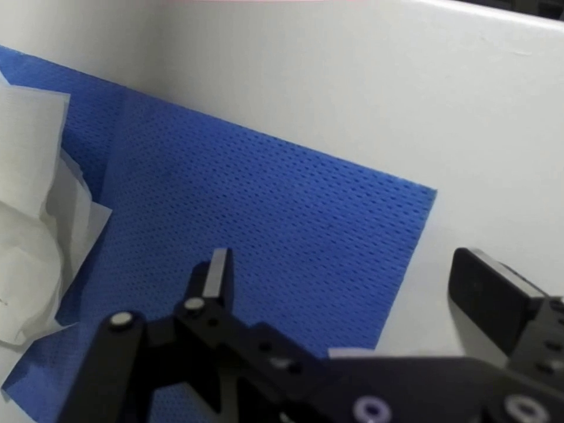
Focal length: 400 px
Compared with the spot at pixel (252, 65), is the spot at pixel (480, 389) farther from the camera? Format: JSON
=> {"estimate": false}
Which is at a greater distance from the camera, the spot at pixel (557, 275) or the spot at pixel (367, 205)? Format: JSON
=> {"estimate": "spot at pixel (367, 205)"}
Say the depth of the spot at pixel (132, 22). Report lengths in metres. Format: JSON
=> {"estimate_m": 0.244}
